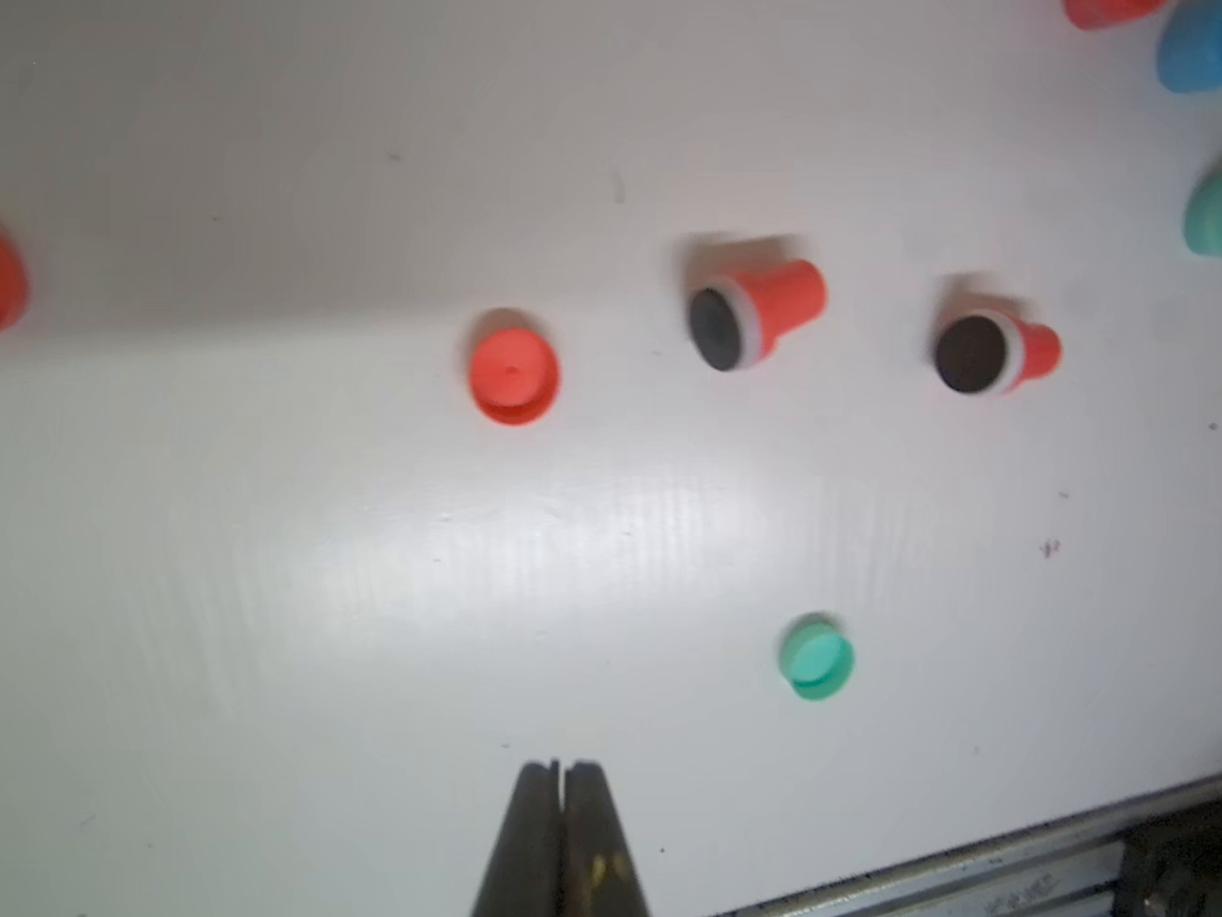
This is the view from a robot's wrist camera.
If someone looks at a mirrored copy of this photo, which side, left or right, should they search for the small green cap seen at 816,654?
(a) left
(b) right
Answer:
a
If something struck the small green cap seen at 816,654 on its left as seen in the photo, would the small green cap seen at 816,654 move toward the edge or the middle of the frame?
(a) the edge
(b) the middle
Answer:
a
